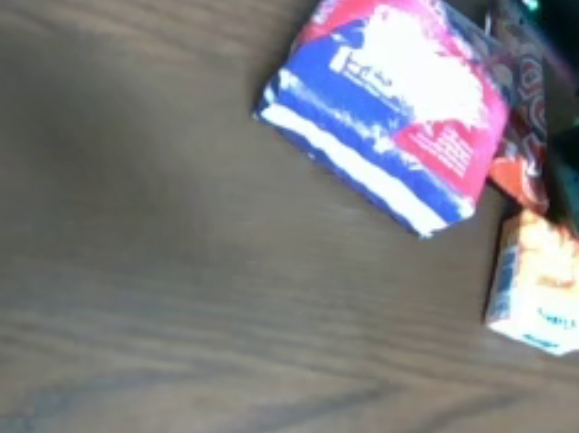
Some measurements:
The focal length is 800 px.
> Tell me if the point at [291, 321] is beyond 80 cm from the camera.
No.
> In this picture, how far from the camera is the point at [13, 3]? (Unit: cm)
43.1 cm.
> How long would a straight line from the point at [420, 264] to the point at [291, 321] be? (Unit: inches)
3.7 in.
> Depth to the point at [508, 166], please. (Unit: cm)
51.9 cm.
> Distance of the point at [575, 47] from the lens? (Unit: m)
0.397 m.
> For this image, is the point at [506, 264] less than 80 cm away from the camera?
Yes.
